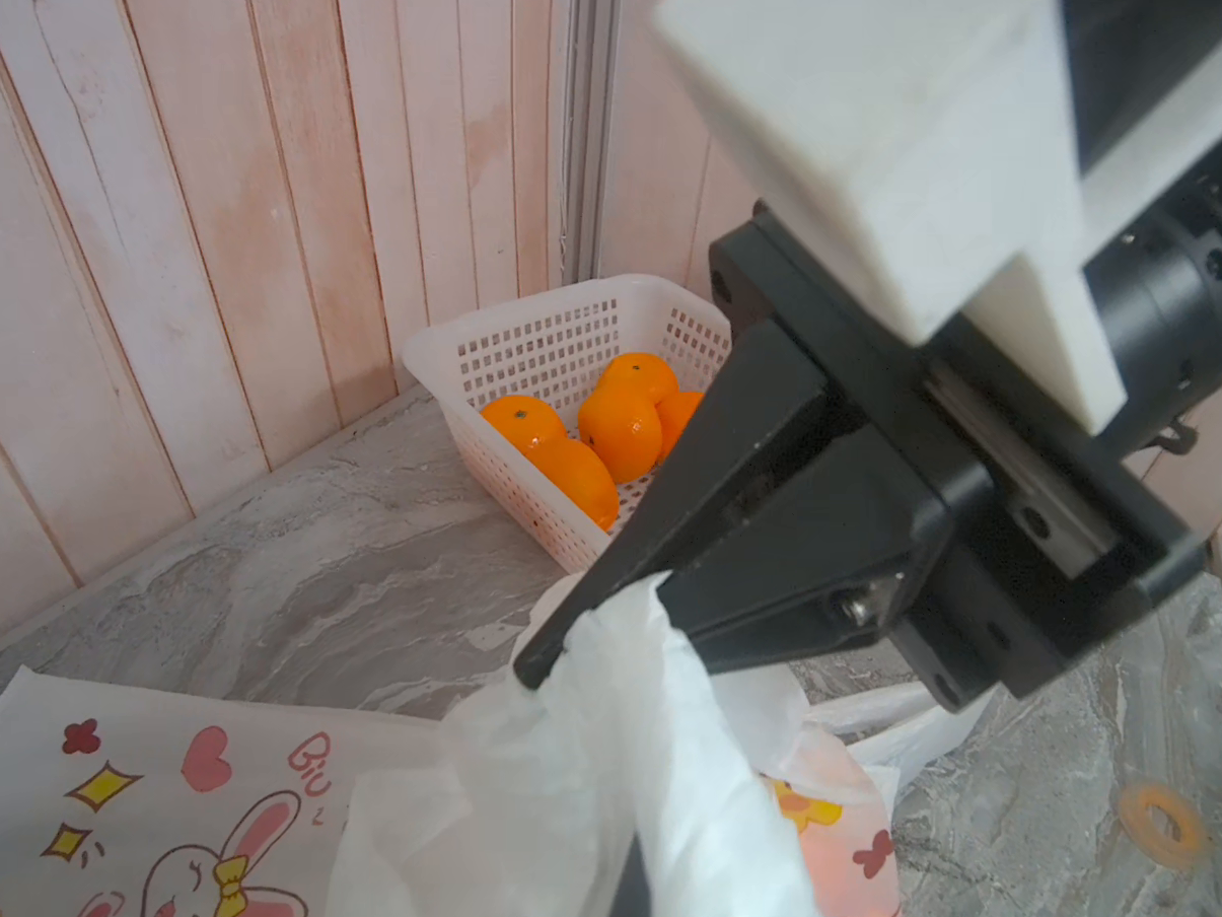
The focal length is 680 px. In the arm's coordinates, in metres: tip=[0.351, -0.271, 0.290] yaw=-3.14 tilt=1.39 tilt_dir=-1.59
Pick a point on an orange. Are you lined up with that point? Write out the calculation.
Orange: at (568, 460)
Where the gripper would land if lowered straight down: below the picture
Offset right in the picture ≈ -0.054 m
Offset up in the picture ≈ 0.327 m
Picture right, in the arm's axes = (cos(yaw), sin(yaw)) = (cos(-3.14), sin(-3.14)) = (-1.000, -0.002)
Picture up, in the arm's axes = (-sin(yaw), cos(yaw)) = (0.002, -1.000)
Move = offset right · picture right + offset up · picture up = -0.054 · (-1.000, -0.002) + 0.327 · (0.002, -1.000) = (0.055, -0.327) m
Target = tip + move = (0.351, -0.271) + (0.055, -0.327) = (0.406, -0.598) m
Distance to move = √(0.055² + (-0.327)²) = 0.332 m
Lined up (within 0.02 m)? 0.332 ≥ 0.02, so no
